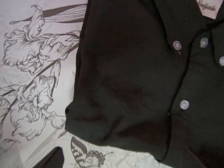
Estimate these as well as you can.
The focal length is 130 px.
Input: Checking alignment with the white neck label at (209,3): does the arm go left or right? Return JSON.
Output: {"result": "right"}
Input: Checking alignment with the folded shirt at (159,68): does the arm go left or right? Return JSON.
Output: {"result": "right"}
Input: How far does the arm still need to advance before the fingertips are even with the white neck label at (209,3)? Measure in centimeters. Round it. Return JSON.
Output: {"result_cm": 13}
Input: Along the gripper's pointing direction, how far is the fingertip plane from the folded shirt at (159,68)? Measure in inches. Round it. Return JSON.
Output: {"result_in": 4}
